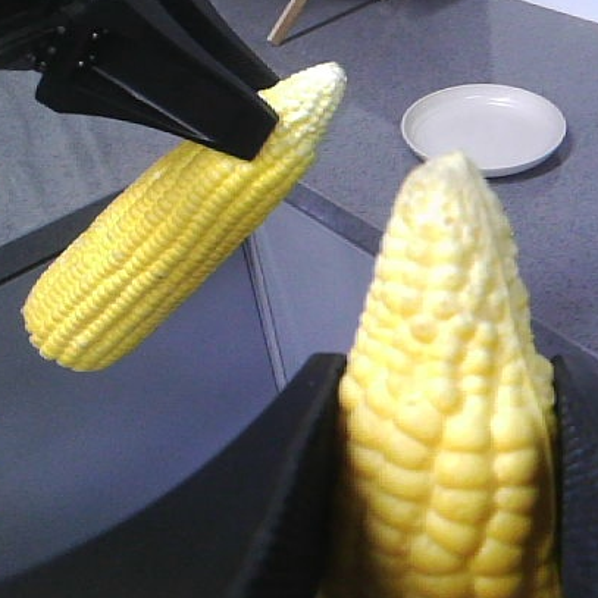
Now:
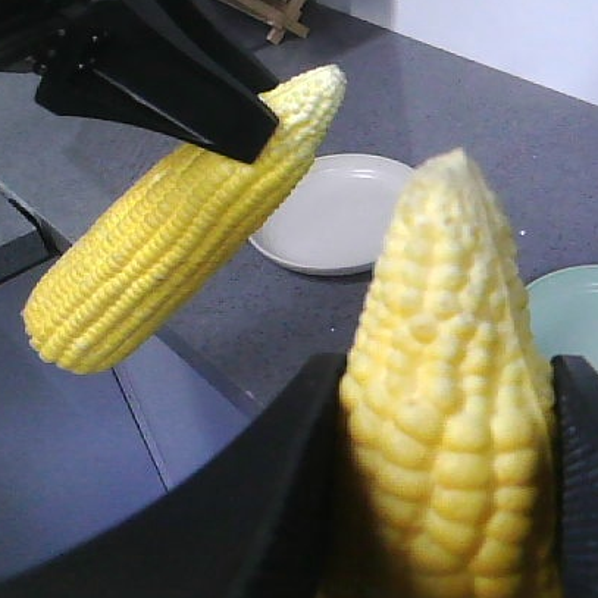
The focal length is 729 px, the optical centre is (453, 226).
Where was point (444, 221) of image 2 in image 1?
moved
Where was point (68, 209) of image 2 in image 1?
hidden
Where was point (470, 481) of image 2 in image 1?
moved
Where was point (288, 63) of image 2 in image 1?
[402, 15]
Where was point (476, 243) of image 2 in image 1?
moved
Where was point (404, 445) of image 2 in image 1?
moved
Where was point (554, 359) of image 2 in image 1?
on the gripper
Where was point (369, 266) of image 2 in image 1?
[514, 171]
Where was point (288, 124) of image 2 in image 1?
moved
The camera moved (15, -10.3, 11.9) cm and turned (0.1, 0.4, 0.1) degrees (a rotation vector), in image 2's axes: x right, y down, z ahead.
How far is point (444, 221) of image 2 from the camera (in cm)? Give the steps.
Same point in image 1: it moved, so can't triangulate
Depth by eye ≈ 10.7 cm
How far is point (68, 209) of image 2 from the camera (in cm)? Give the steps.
Same point in image 1: hidden, so can't triangulate
Depth by eye ≈ 83.8 cm
